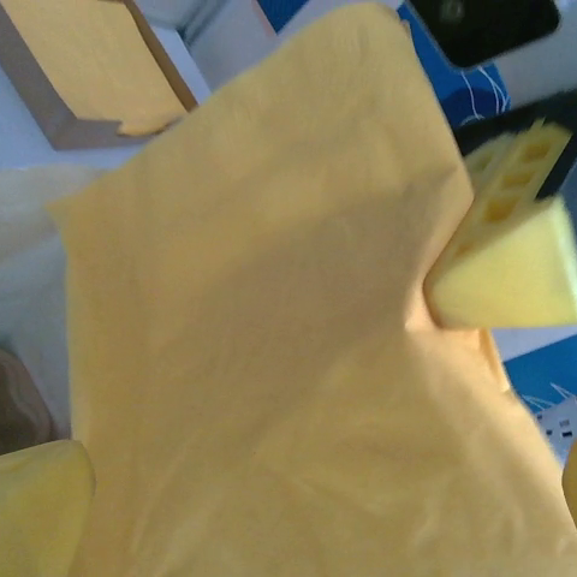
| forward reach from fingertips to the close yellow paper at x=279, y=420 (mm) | 31 |
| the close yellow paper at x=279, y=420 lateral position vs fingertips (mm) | left by 13 |
